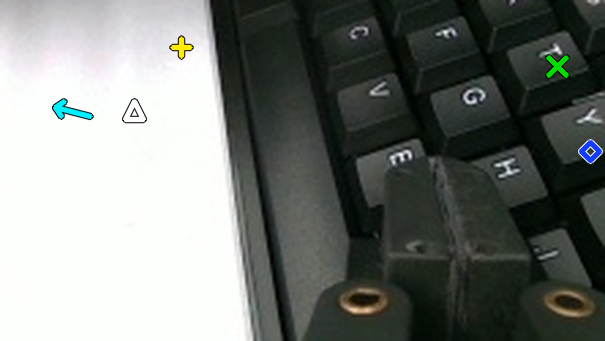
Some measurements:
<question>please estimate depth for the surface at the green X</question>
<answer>119 mm</answer>
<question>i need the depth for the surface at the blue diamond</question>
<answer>107 mm</answer>
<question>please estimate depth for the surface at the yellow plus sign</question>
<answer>183 mm</answer>
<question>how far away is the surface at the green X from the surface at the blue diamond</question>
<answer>22 mm</answer>
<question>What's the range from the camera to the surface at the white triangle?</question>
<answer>175 mm</answer>
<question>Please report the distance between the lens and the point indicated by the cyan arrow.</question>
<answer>186 mm</answer>
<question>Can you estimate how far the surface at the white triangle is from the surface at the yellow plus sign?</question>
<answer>24 mm</answer>
